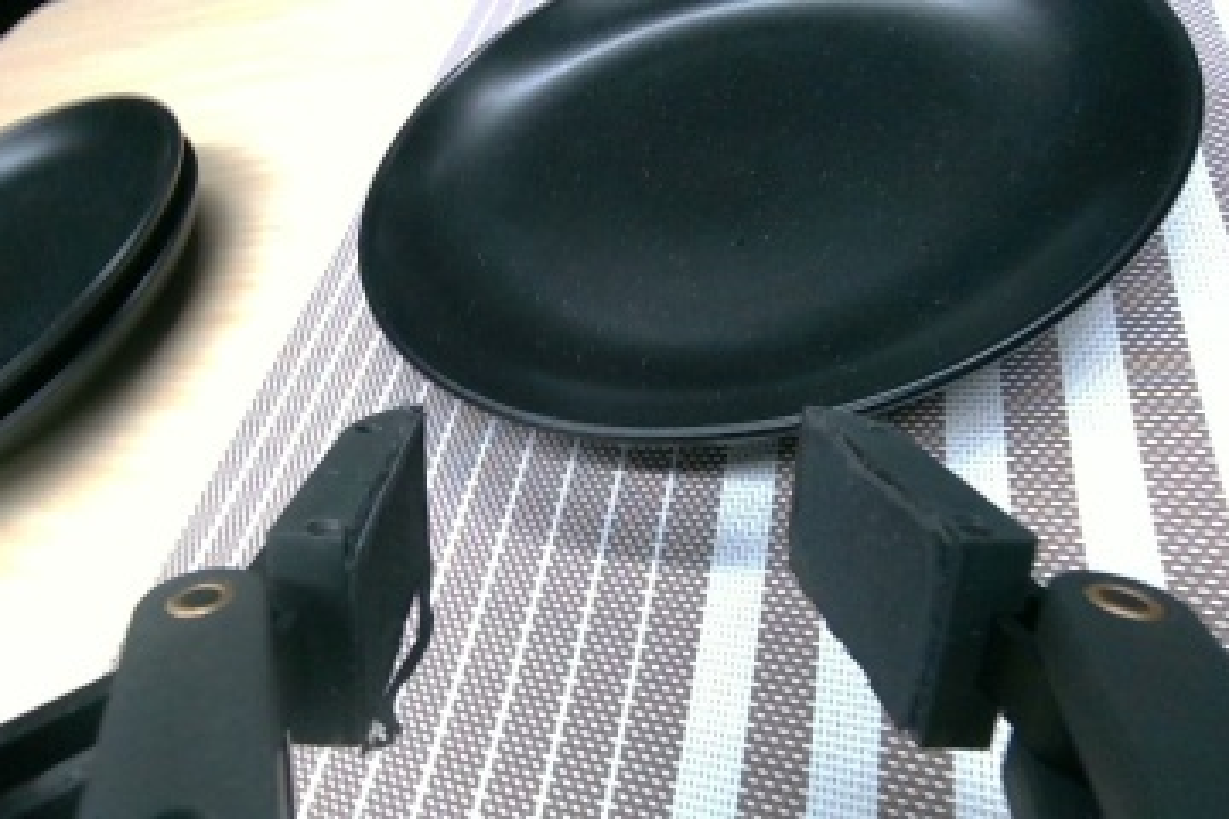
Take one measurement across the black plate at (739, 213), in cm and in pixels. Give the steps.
Real size ~ 19.4 cm
Opposite edges: (363, 220), (1159, 220)
Size in the image = 1159 - 363 = 796 px
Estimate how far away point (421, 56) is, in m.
0.34
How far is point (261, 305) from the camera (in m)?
0.27
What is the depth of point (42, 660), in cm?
20.4
